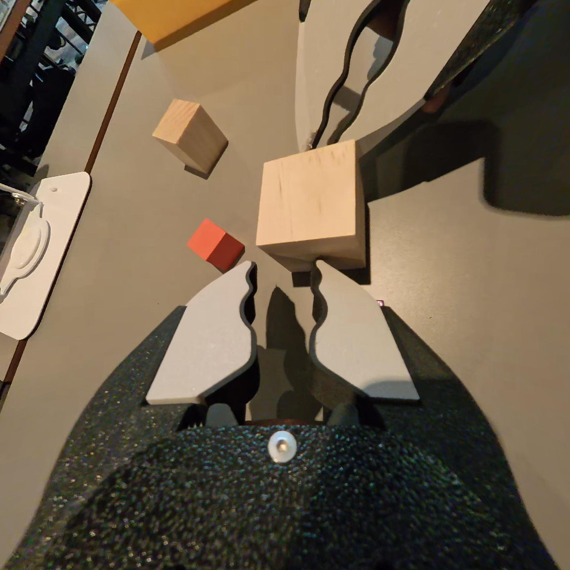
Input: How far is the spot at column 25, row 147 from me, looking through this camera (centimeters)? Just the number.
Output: 152
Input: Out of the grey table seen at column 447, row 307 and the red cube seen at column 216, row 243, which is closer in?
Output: grey table
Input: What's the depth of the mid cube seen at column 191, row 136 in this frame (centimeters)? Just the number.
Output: 20
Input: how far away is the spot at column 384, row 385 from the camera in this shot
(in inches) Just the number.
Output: 3
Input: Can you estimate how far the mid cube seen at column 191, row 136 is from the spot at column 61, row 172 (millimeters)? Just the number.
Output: 311
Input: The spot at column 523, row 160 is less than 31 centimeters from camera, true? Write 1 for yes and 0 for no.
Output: 1
